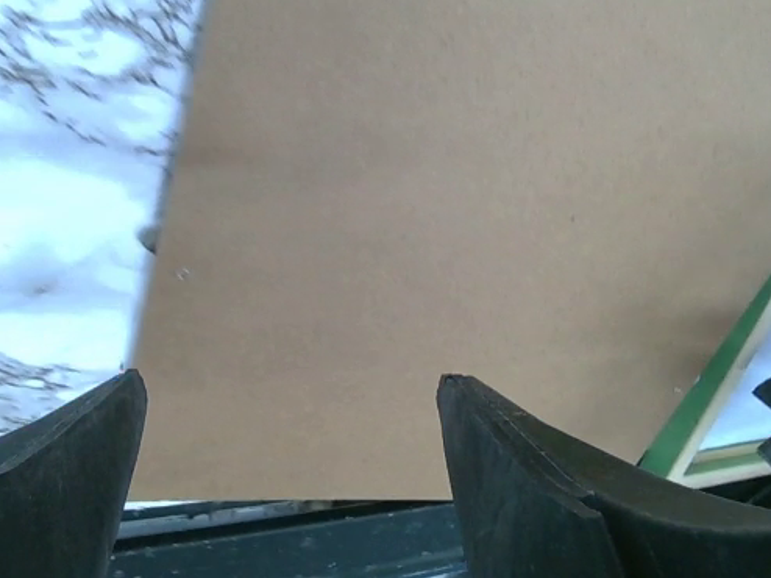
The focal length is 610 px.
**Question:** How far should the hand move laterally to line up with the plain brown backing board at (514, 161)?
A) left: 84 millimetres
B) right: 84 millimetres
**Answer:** B)

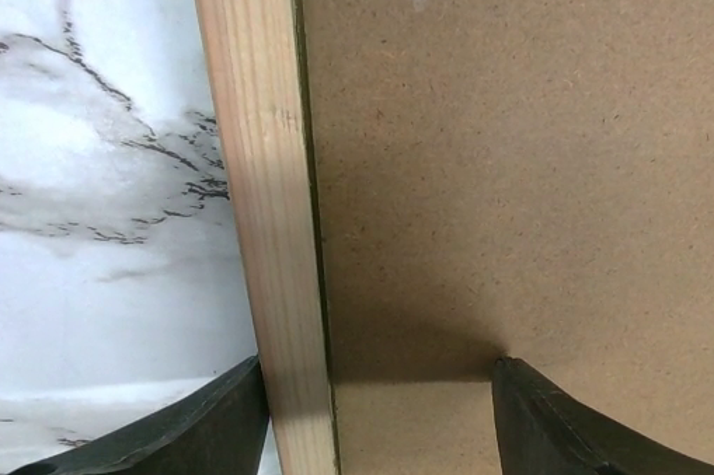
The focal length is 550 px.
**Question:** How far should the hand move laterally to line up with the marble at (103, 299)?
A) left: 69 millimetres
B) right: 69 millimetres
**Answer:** A)

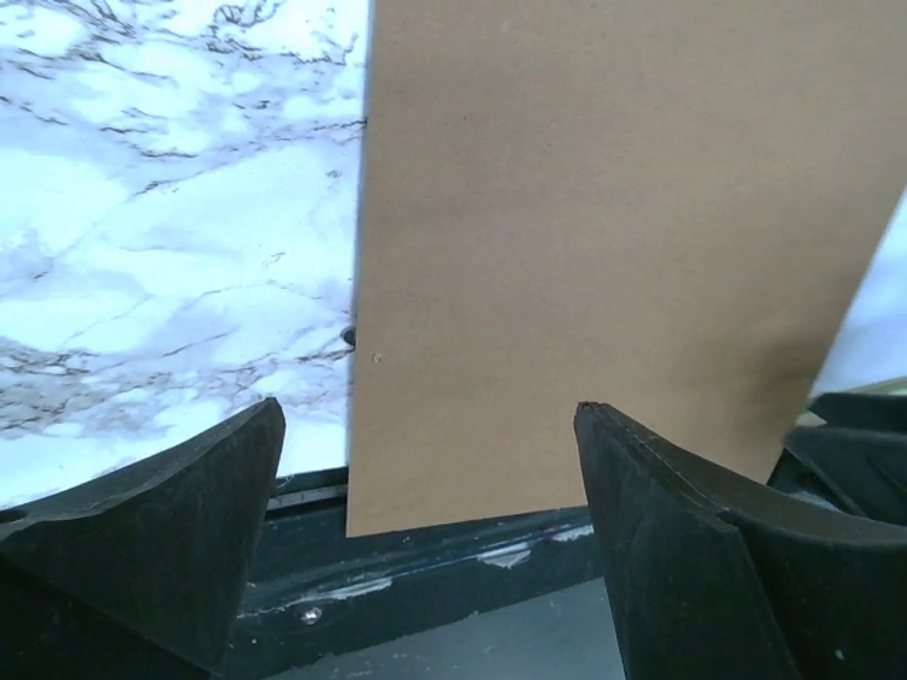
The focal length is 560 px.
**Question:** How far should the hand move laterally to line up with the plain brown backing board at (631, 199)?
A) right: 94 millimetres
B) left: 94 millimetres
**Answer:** A)

